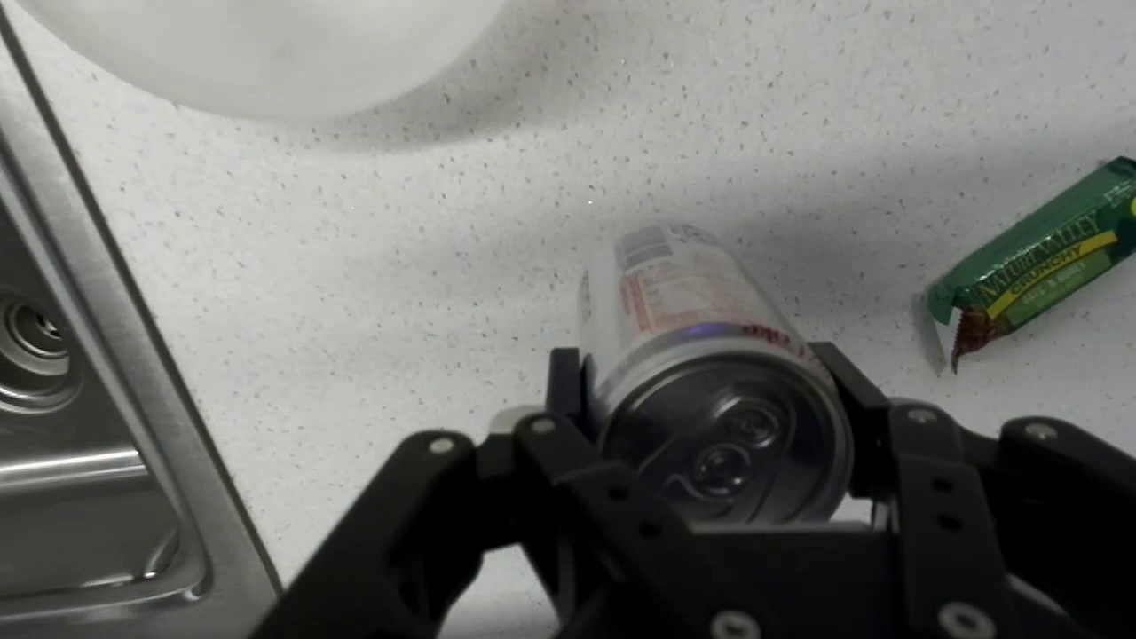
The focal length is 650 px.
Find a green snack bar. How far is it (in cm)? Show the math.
Location: (1070, 240)
Edges: (1016, 224), (1065, 297)
Size in the image = sqrt((1065 - 1016)**2 + (297 - 224)**2) = 88 px
Actual size ~ 4.4 cm
Depth = focal length * actual size / size in the image = 650 * 4.4 / 88 = 32.5 cm
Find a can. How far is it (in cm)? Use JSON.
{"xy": [715, 409], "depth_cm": 13.6}
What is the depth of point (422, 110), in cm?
30.7
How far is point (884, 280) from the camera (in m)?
0.347
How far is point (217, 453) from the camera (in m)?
0.391
